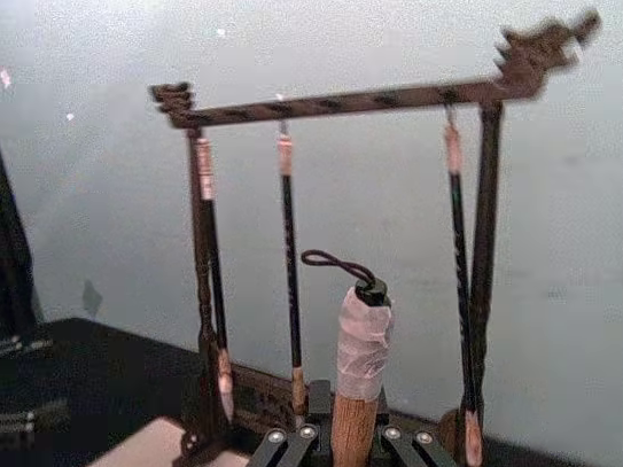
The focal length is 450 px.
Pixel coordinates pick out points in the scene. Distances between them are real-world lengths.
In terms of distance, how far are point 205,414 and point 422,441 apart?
36.1 centimetres

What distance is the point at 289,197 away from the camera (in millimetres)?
338

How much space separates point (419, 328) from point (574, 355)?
151 millimetres

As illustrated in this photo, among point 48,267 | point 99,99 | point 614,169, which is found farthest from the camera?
point 48,267

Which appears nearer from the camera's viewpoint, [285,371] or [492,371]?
[492,371]

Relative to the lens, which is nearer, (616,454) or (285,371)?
(616,454)

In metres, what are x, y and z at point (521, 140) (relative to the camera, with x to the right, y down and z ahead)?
(0.185, -0.082, 0.394)

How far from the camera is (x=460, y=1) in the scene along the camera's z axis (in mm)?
396

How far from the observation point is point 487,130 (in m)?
0.257

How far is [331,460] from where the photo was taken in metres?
0.130

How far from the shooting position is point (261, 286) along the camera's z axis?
60.7cm

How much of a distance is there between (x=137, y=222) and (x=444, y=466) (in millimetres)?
692

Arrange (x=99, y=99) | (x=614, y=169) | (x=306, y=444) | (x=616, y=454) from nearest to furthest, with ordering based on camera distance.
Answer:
(x=306, y=444), (x=614, y=169), (x=616, y=454), (x=99, y=99)

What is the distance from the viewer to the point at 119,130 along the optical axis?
0.699m

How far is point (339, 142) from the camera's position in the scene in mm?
495

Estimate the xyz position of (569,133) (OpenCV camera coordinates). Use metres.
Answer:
(0.216, -0.084, 0.372)

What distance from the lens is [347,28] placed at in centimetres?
46.0

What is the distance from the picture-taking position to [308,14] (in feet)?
1.580

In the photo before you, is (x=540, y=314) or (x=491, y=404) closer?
(x=540, y=314)

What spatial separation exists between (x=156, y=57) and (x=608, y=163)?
54.9cm

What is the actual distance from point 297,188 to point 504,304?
261 mm

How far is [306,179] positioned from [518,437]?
35.9cm

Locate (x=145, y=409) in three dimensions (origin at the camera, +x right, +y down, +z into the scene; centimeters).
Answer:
(-20.8, 22.0, 56.0)
